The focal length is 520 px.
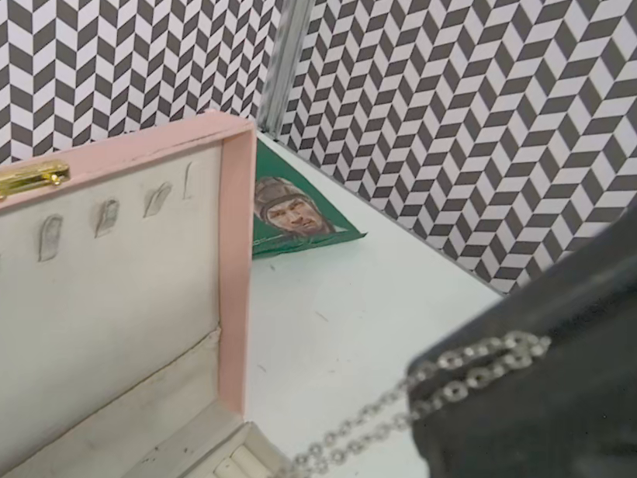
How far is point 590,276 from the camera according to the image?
75 mm

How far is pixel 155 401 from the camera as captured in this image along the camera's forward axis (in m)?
0.288

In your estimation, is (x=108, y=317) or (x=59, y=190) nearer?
(x=59, y=190)

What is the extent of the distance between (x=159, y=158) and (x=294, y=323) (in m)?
0.310

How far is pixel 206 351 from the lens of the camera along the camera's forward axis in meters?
0.314

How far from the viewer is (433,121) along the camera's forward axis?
0.740m

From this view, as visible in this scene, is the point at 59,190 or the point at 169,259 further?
the point at 169,259

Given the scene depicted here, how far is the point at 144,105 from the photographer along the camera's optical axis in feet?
2.098

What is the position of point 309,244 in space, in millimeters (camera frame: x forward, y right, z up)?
(605, -15, -6)

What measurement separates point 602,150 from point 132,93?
533 millimetres

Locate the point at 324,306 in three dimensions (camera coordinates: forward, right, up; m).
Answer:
(0.547, 0.001, -0.063)

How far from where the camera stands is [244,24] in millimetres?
720

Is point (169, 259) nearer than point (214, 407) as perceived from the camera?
Yes

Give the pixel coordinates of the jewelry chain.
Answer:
(339, 443)

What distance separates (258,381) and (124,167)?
283mm

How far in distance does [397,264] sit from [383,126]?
0.222 m

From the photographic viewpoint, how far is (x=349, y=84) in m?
0.786

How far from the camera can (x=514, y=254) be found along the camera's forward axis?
742 millimetres
